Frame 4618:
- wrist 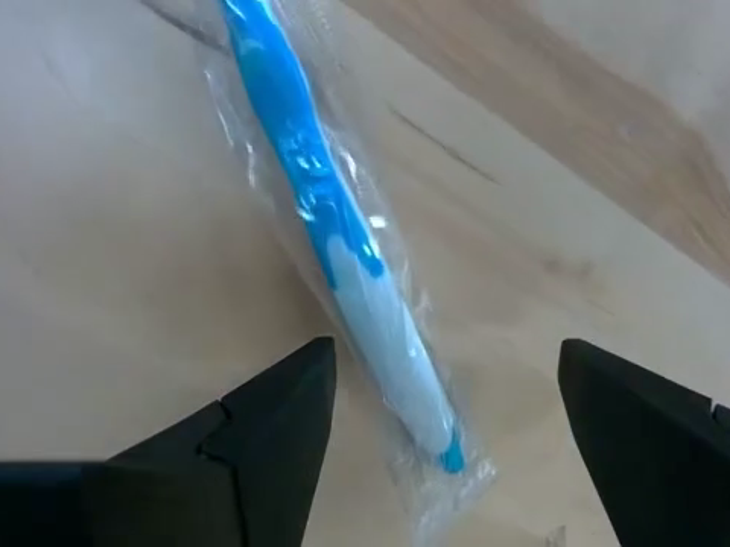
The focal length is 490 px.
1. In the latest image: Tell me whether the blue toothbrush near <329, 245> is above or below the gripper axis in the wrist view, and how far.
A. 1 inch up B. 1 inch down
A
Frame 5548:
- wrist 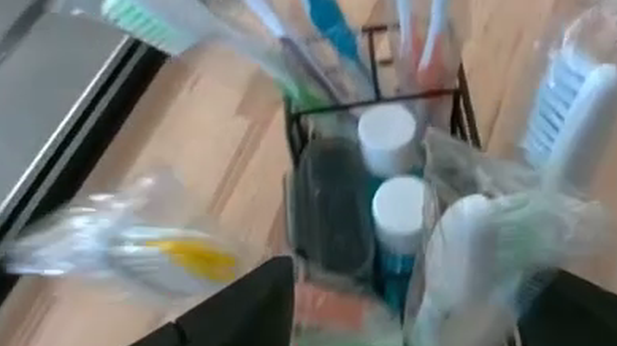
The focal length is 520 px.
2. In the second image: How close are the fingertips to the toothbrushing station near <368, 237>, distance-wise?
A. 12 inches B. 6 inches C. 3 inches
C
